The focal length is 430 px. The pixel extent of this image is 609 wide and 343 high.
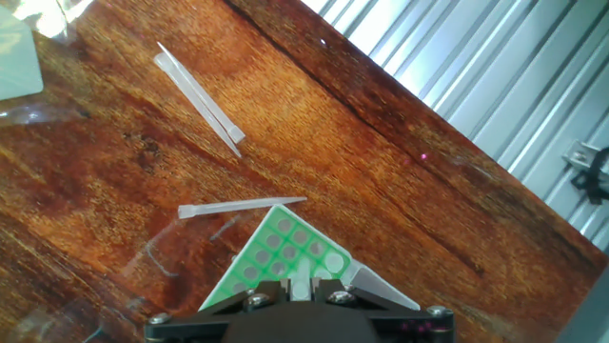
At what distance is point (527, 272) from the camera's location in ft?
1.756

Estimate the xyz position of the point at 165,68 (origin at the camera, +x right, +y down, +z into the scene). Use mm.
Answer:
(-170, -119, 515)

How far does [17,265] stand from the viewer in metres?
0.491

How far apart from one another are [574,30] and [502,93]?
0.429 feet

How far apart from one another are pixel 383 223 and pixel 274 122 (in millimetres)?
181

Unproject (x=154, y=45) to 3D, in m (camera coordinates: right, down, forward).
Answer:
(-0.183, -0.146, 0.516)

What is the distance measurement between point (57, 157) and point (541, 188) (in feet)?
1.927

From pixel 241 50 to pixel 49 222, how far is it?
11.77 inches

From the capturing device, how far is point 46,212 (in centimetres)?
49.7

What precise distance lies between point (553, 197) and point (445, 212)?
141 millimetres

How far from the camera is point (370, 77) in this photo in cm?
53.3

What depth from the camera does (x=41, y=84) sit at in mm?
503

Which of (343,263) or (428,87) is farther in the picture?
(428,87)

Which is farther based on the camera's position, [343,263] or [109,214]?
[109,214]

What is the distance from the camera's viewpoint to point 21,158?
0.498m

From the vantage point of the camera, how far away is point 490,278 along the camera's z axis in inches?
20.91

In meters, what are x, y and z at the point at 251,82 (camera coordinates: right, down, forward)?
(-0.068, -0.103, 0.522)

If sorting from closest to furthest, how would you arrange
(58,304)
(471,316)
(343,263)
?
(343,263) < (58,304) < (471,316)

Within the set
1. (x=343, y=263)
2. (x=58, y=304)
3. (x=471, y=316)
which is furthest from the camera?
(x=471, y=316)

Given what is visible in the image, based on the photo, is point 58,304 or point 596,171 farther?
point 596,171

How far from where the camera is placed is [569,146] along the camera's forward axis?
1.802ft

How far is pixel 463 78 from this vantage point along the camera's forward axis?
0.544m

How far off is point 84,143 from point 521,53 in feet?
1.800
